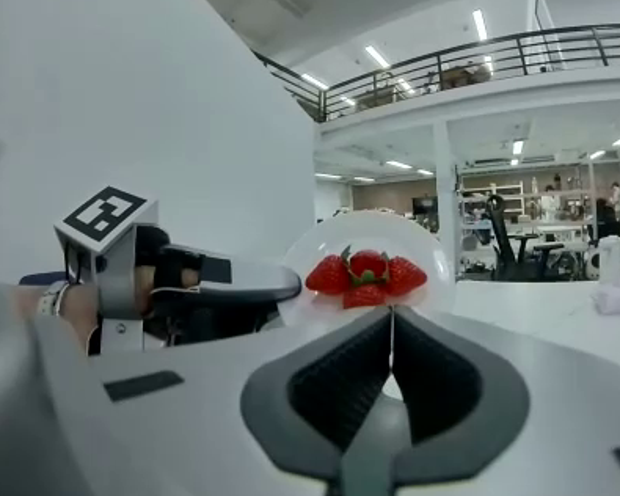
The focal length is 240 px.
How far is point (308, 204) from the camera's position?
2.47 meters

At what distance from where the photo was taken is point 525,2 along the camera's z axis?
180.1 cm

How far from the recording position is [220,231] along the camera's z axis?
70.40 inches

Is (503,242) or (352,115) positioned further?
(352,115)

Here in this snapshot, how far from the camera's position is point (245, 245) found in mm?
1955

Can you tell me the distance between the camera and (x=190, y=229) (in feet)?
5.32

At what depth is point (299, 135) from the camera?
7.544 ft

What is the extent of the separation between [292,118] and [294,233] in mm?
1144

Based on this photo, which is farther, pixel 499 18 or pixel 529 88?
pixel 499 18

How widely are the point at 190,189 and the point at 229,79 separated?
3.049ft

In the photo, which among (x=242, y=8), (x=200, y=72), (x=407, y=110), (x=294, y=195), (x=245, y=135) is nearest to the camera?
(x=200, y=72)

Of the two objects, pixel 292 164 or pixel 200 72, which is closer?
pixel 200 72

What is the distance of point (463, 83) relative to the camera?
8.683 feet

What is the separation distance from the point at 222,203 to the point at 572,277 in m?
3.74

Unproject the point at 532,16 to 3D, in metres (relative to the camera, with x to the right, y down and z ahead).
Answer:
(4.510, -4.949, 1.936)

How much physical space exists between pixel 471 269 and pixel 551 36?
4.26 m

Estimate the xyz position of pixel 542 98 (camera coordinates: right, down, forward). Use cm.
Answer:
(302.3, -191.7, 169.5)

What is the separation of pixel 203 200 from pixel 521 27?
7.41 meters

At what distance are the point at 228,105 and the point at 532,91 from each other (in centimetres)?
376.3

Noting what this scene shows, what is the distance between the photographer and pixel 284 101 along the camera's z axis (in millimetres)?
2108

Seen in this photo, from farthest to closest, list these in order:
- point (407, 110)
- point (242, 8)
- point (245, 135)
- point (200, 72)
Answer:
1. point (242, 8)
2. point (407, 110)
3. point (245, 135)
4. point (200, 72)

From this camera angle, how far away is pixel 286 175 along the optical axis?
7.275 ft

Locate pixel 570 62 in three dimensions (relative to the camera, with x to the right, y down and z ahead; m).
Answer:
(3.570, -2.537, 1.278)
